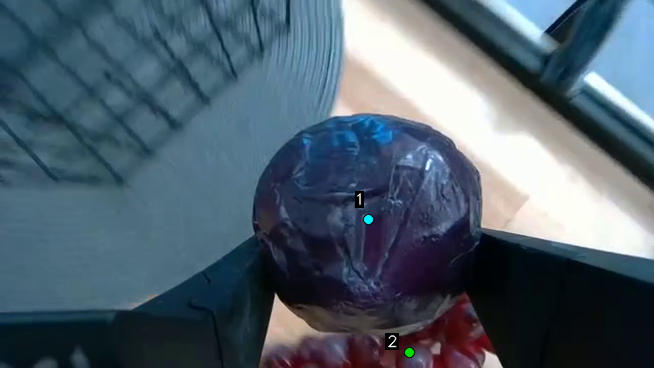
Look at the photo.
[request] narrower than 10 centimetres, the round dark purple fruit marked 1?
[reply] yep
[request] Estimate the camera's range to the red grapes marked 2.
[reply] around 16.7 centimetres
